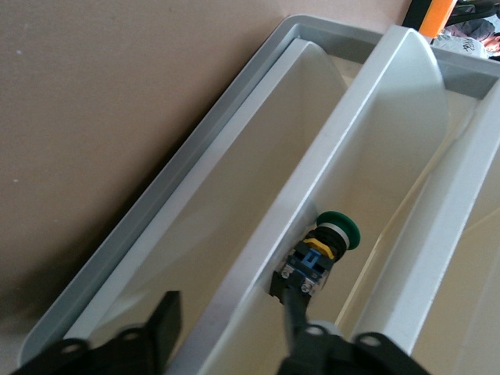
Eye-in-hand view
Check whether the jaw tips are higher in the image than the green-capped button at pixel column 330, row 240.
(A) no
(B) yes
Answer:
A
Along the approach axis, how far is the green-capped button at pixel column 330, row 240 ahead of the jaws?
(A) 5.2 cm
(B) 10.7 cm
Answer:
A
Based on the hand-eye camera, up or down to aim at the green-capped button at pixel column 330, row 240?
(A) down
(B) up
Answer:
B
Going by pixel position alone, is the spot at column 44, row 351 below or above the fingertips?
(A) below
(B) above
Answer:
A
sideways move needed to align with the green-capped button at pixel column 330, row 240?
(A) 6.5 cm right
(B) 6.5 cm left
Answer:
A
